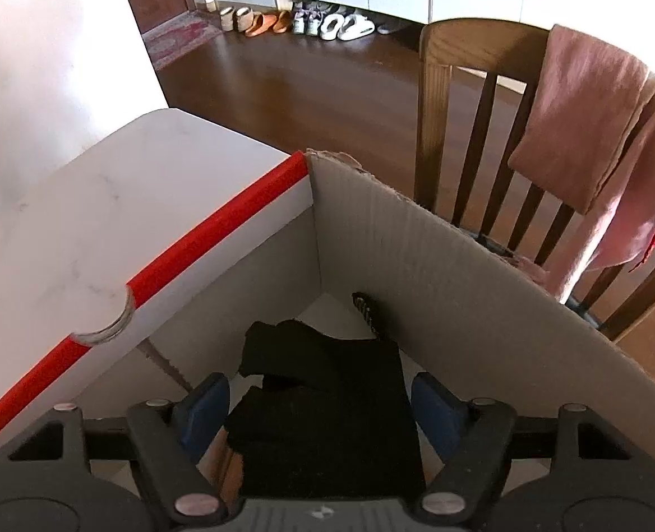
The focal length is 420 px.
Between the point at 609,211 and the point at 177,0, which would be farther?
the point at 177,0

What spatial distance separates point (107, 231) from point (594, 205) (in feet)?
1.686

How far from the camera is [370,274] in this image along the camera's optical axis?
19.7 centimetres

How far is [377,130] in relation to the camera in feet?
4.933

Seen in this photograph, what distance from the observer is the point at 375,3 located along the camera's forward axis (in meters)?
1.722

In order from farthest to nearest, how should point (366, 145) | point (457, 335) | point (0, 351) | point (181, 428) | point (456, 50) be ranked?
point (366, 145) → point (456, 50) → point (0, 351) → point (457, 335) → point (181, 428)

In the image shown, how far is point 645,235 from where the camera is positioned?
408mm

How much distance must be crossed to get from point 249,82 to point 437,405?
6.398ft

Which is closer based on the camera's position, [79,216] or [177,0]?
[79,216]

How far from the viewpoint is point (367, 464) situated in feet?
0.465

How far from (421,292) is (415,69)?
185.8cm

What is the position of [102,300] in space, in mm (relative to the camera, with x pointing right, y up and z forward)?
(-161, -24, 269)

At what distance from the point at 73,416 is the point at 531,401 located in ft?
0.552

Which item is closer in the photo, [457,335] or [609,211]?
[457,335]

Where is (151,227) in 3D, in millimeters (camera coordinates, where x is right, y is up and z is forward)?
(-136, 31, 304)

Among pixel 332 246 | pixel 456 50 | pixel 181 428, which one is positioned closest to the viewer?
pixel 181 428

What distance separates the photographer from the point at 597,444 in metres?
0.073

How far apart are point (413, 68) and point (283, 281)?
73.00 inches

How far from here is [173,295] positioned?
0.509ft

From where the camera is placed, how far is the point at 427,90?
51.9 centimetres

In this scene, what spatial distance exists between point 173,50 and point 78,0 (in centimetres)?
152.0

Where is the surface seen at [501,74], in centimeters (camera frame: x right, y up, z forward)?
(21.8, 24.2, 45.7)

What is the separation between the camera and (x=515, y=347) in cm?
14.8
